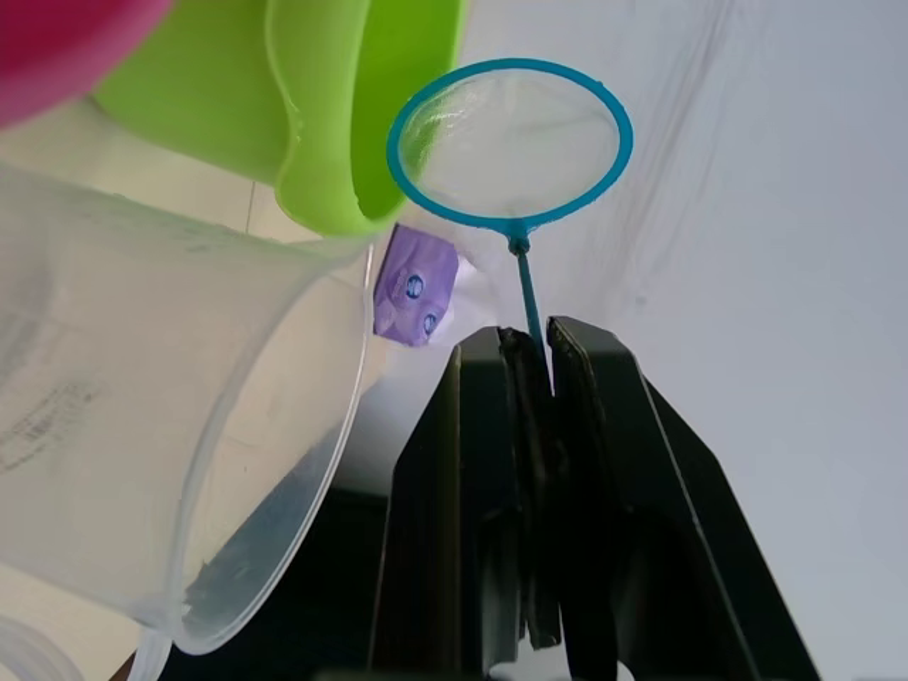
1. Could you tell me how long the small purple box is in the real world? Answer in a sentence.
That's around 119 millimetres.
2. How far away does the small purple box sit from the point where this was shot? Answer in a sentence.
It's 605 millimetres away.
